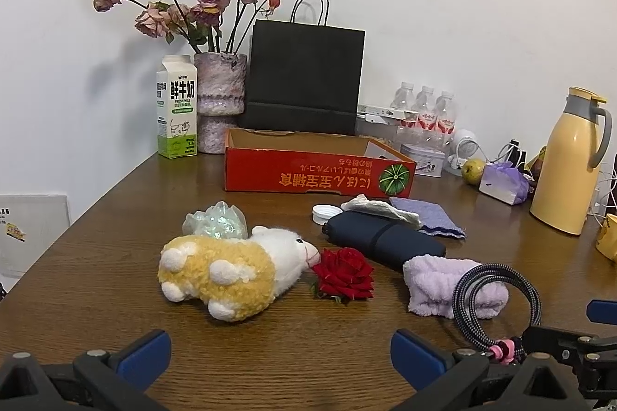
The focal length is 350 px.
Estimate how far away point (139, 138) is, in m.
0.85
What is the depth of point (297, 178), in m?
0.54
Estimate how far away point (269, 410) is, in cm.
19.6
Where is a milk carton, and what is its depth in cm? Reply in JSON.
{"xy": [179, 77], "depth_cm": 64.3}
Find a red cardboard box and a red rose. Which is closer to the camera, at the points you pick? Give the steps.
Red cardboard box: pixel (261, 161), depth ≈ 51.5 cm
Red rose: pixel (343, 271), depth ≈ 29.9 cm
Compare the depths: 29.9 < 51.5
Closer: red rose
